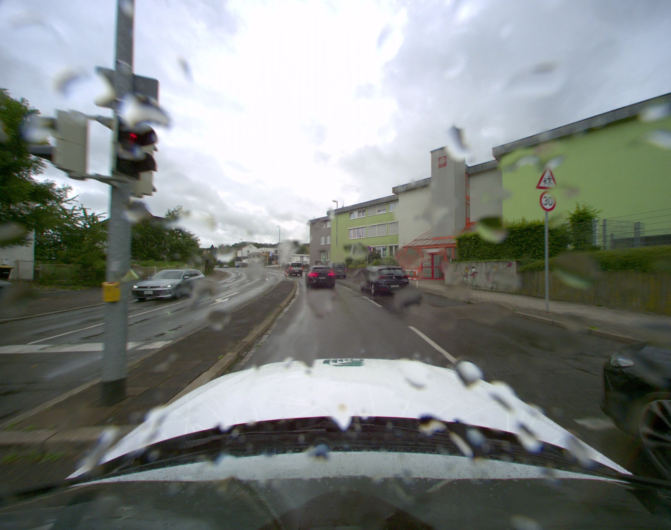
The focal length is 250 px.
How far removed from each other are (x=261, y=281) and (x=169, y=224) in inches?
584

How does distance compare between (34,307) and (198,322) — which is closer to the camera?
(198,322)

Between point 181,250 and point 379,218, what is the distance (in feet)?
86.6

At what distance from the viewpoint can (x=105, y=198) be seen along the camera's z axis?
102 inches

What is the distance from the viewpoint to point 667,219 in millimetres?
14824

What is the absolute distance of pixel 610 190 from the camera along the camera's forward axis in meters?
16.5

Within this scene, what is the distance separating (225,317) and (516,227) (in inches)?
505

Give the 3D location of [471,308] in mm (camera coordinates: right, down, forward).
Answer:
(4273, 1432, 8166)

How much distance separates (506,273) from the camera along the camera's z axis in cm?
1146

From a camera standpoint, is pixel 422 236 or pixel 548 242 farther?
pixel 422 236

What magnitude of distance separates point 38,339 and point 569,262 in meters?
15.1

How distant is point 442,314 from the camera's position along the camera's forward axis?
23.8ft

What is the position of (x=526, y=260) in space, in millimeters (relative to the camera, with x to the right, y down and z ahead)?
(7876, -107, 10586)

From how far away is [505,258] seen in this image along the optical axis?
12.0 meters

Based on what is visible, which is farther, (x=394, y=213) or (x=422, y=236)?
(x=394, y=213)

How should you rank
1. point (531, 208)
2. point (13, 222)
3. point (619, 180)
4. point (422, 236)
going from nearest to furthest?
point (13, 222), point (619, 180), point (531, 208), point (422, 236)

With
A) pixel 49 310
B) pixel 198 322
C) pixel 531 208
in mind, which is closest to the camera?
pixel 198 322

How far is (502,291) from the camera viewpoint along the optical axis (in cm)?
1146

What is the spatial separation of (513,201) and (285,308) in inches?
821

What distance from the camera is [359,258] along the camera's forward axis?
36906 mm

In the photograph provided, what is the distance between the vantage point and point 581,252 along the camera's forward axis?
395 inches

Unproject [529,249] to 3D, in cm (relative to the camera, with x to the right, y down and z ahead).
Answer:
(866, -66, 1150)

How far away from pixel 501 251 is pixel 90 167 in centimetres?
1497
